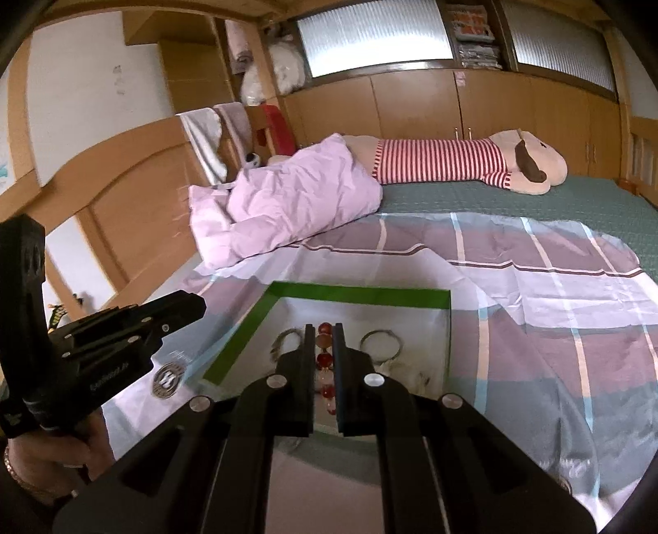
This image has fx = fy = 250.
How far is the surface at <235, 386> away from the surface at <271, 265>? 33.0 centimetres
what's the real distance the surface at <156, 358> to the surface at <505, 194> 104.6 centimetres
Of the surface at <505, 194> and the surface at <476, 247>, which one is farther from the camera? the surface at <505, 194>
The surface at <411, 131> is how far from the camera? 97.4 centimetres
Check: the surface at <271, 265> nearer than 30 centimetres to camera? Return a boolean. false
